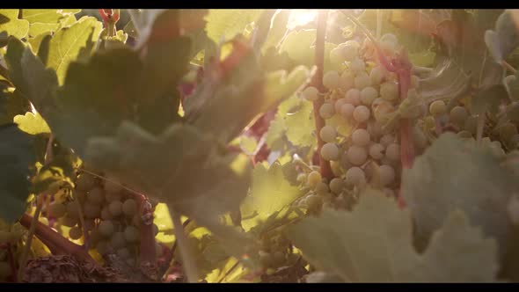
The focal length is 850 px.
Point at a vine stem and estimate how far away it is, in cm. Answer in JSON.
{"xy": [320, 89], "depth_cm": 75.6}
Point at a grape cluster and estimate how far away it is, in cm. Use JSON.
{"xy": [365, 122], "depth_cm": 75.3}
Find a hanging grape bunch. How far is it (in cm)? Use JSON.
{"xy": [102, 216], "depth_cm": 79.2}
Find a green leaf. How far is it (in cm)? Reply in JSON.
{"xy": [391, 245], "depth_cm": 51.9}
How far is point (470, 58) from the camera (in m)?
0.726
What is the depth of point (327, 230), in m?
0.547
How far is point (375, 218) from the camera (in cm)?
52.7
